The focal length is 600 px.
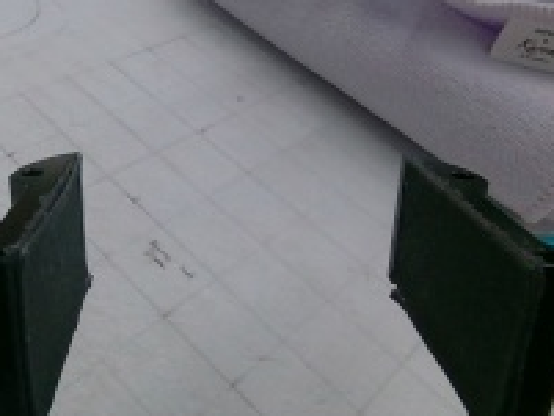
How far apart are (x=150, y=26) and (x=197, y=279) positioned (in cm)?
13.0

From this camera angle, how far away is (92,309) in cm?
14.5

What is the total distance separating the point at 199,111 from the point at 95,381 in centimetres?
11.0

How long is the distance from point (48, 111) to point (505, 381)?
161 mm

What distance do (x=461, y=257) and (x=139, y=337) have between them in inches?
3.36

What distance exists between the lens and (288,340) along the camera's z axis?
0.518ft

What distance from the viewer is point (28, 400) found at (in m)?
0.07

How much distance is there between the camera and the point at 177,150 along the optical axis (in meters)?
0.20

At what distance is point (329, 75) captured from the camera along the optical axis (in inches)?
9.37

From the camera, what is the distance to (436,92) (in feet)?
0.69

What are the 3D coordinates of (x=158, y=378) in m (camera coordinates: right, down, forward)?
(-0.028, 0.040, 0.139)

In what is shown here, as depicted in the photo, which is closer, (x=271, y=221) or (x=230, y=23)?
(x=271, y=221)

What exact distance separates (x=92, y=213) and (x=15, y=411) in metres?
0.10

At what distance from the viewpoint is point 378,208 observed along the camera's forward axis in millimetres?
204

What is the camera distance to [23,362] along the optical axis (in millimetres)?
70

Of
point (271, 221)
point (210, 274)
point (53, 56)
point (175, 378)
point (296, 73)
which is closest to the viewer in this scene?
point (175, 378)

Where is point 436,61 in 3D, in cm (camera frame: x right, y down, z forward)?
(5.4, -5.0, 21.3)

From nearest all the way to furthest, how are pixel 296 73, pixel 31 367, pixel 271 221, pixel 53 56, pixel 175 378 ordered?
pixel 31 367 → pixel 175 378 → pixel 271 221 → pixel 53 56 → pixel 296 73

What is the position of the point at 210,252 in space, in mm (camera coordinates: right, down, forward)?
(-19, 12, 170)

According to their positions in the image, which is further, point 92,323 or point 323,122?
point 323,122

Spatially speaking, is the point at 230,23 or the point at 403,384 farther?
the point at 230,23

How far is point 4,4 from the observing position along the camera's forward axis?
0.23 m
